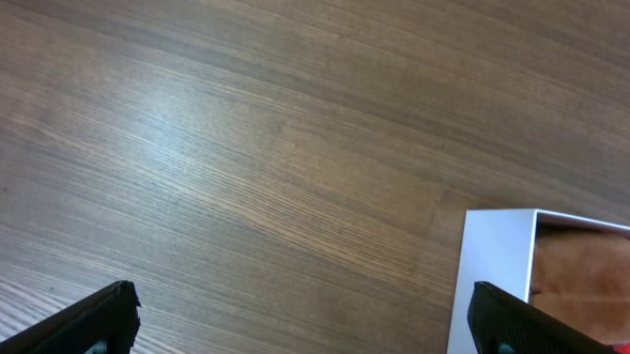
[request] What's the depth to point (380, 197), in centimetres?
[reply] Around 32.5 centimeters.
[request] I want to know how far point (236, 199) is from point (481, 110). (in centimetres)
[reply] Around 25.2 centimeters.
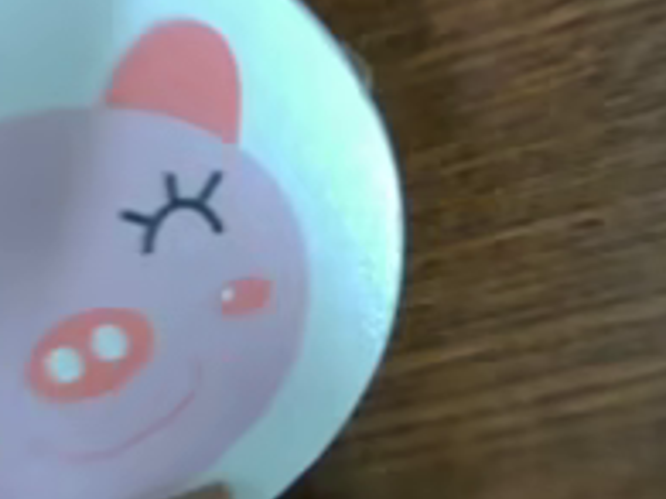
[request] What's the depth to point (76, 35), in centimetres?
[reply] Around 7.2 centimeters.
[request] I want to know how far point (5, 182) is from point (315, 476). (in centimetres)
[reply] Around 4.2 centimeters.
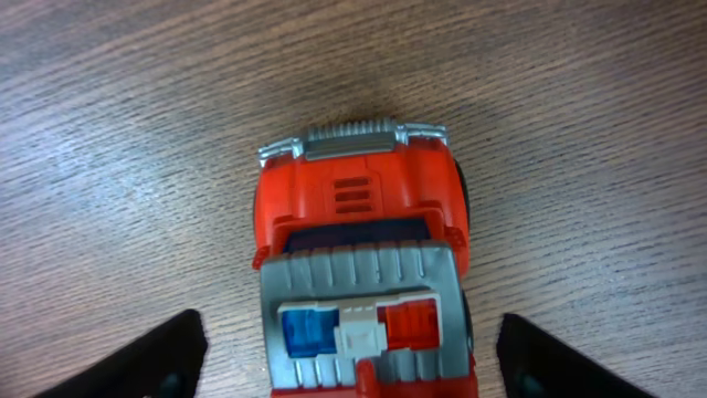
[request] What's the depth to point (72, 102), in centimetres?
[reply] Around 12.8 centimeters.
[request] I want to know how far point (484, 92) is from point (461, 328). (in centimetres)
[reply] Around 8.6 centimeters.
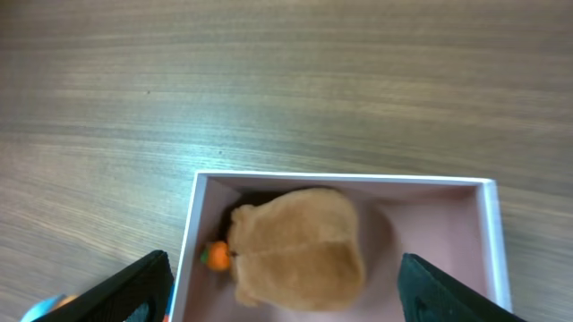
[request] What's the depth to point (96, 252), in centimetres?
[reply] Around 32.4 centimeters.
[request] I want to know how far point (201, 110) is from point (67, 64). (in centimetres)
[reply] Around 26.4 centimeters.
